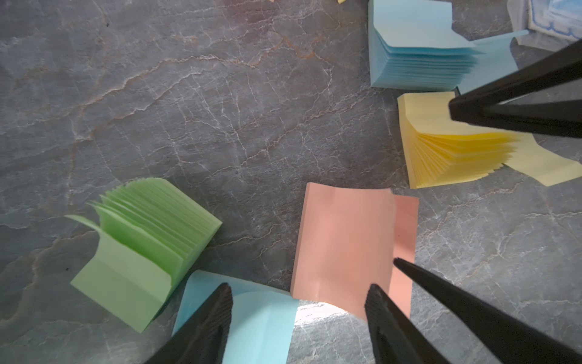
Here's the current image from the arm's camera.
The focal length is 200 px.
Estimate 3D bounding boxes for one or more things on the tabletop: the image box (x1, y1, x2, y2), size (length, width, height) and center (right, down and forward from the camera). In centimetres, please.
green sticky note pad: [67, 178, 222, 332], [7.9, 5.3, 4.9], [-8.7, 4.1, 12.0] cm

